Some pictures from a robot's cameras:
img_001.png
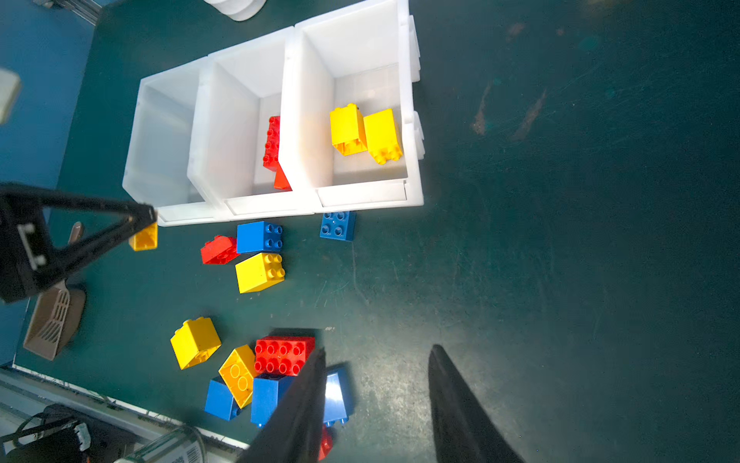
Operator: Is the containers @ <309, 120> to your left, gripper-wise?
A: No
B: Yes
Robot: B
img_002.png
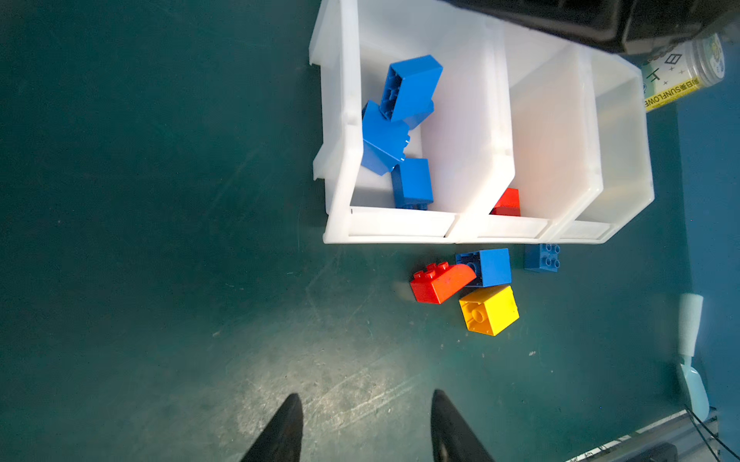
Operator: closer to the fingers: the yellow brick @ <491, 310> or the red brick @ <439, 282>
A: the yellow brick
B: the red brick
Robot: B
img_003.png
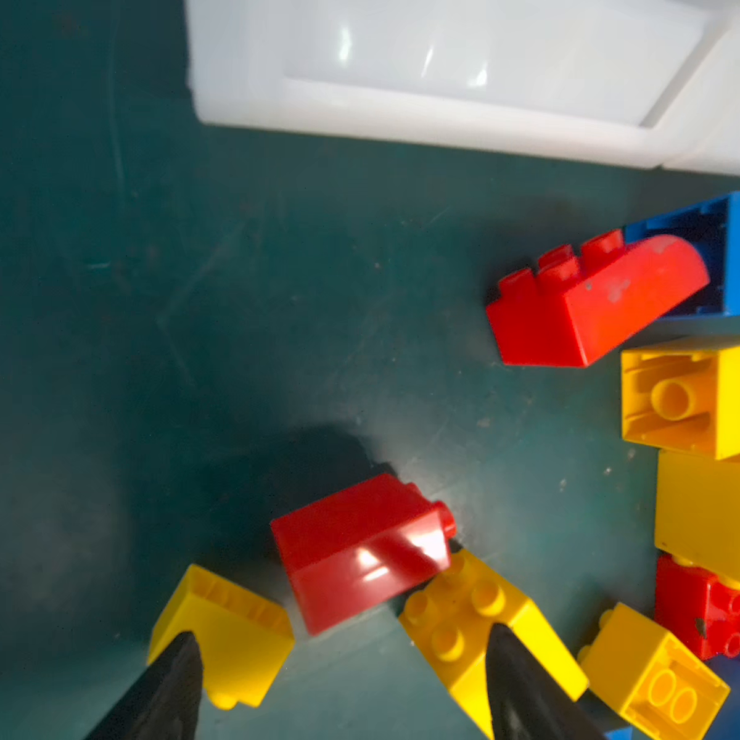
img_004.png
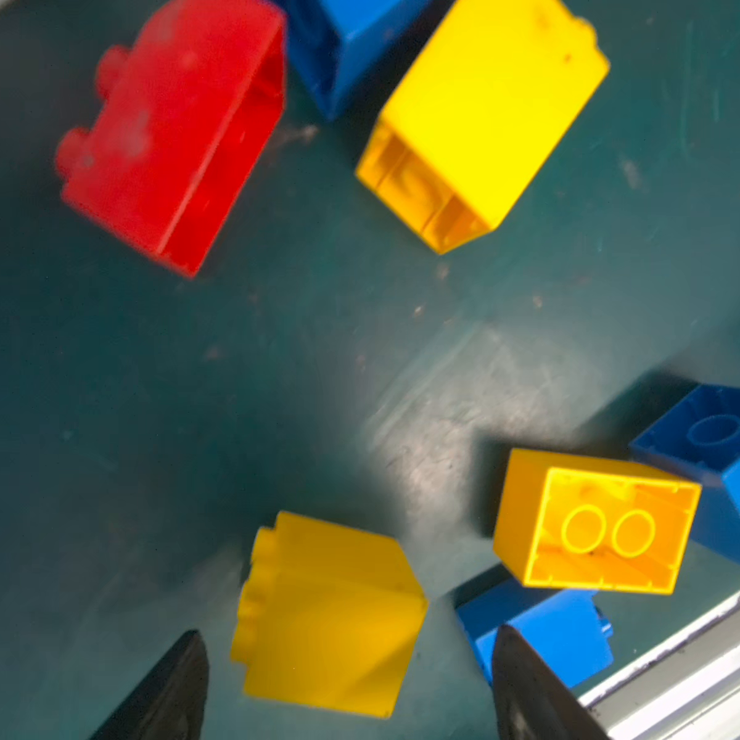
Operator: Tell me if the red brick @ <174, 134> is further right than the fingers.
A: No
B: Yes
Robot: A
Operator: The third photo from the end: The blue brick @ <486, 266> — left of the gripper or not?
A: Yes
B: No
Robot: B
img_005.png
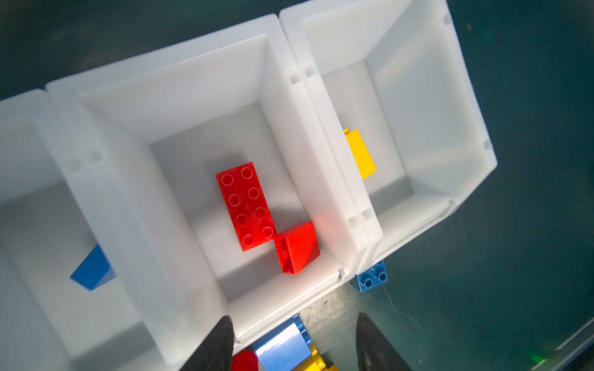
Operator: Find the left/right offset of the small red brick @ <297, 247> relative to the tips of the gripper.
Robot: Right by 5 mm.
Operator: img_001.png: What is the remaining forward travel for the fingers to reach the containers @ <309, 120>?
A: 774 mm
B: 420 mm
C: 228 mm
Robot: C
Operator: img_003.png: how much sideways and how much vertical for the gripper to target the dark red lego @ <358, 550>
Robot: Right by 5 mm, up by 14 mm.
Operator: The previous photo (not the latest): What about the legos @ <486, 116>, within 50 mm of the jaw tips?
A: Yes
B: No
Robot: B
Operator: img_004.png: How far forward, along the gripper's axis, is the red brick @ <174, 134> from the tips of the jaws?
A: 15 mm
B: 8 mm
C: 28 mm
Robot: C
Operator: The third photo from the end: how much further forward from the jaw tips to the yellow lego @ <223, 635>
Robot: 6 mm.
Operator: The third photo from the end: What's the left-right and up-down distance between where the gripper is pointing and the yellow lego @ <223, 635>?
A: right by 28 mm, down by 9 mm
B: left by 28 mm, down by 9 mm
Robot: B
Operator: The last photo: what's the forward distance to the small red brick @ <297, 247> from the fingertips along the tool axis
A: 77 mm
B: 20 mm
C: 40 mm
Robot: A
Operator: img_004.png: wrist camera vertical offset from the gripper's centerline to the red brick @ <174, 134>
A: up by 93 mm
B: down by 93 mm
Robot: A
